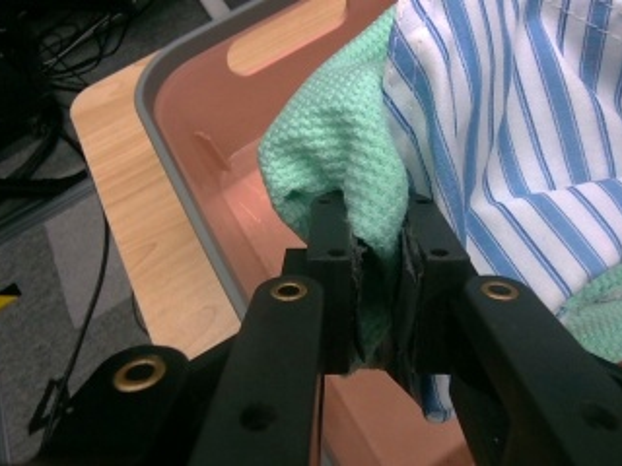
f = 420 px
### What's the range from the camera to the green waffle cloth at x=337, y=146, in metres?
0.095

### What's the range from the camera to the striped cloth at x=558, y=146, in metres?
0.101

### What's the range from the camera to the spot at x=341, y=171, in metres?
0.097

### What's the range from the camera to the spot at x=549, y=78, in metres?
0.100

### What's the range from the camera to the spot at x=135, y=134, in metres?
0.342

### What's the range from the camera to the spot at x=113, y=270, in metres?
1.183

